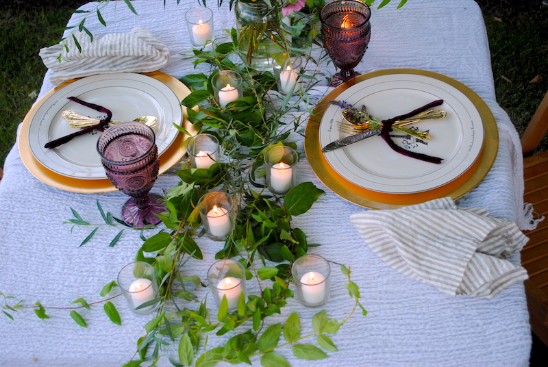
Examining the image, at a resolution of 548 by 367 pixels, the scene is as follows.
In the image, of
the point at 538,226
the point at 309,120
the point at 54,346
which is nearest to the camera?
the point at 54,346

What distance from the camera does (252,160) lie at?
87 cm

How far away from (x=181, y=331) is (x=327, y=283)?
21cm

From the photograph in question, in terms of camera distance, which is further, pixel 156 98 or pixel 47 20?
pixel 47 20

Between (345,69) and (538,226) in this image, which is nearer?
(345,69)

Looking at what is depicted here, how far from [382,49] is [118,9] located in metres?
0.67

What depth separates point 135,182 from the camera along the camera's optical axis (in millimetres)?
747

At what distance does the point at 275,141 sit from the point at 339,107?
0.15m

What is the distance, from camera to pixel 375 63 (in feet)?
3.41

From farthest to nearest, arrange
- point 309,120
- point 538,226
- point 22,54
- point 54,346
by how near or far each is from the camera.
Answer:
point 22,54 > point 538,226 > point 309,120 > point 54,346

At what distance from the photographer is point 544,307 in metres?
1.01

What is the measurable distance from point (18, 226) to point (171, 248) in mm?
297

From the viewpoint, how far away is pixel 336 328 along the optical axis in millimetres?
632

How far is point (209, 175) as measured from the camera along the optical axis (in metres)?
0.80

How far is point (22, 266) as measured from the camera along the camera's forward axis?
77cm

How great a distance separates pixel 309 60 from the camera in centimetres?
105

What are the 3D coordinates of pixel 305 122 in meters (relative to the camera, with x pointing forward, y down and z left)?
(0.94, -0.12, -0.06)

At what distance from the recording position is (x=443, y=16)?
1128 mm

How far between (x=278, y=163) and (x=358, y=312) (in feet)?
0.87

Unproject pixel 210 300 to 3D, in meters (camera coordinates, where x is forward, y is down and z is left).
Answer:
(0.70, 0.17, 0.09)

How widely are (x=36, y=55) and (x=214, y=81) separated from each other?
1.79 m

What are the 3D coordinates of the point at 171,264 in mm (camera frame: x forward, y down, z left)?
(707, 120, 151)

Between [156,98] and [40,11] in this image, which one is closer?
[156,98]
